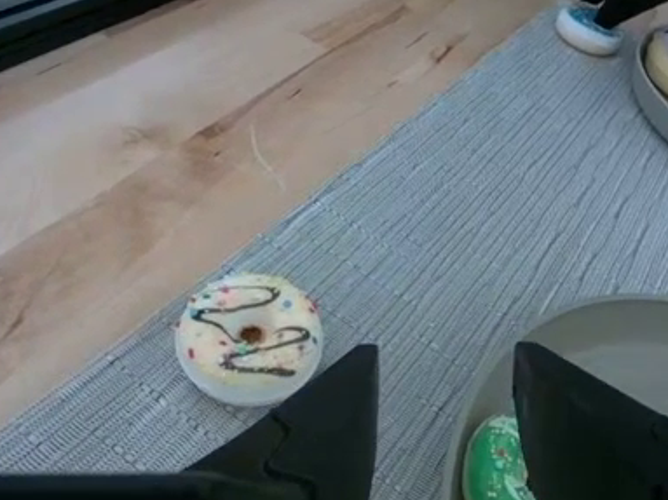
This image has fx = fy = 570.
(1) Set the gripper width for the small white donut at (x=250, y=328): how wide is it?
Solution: Around 4.8 cm
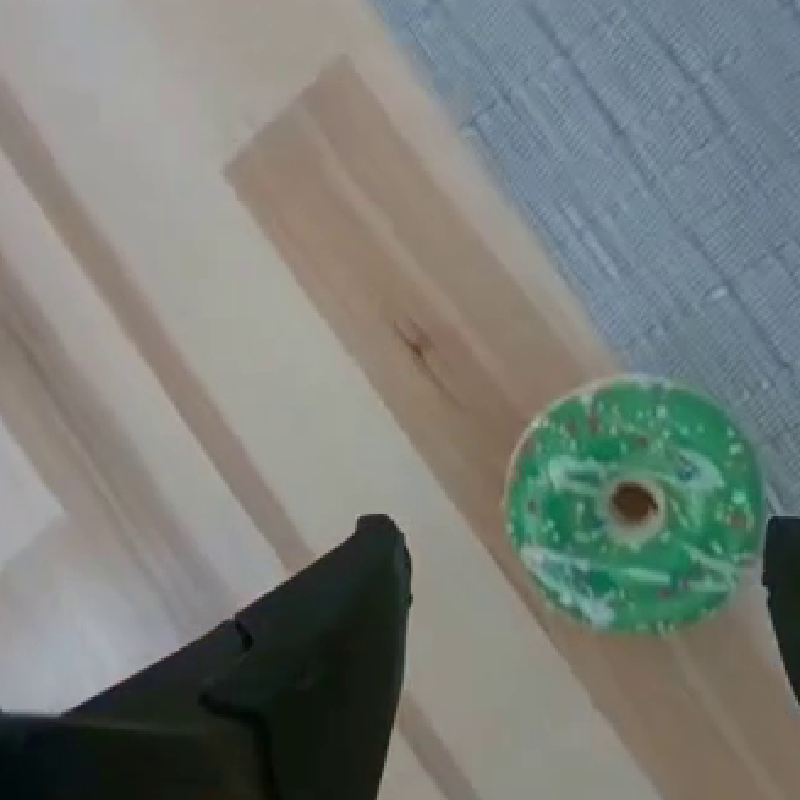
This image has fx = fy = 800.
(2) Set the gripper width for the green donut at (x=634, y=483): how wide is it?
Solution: Around 4.7 cm
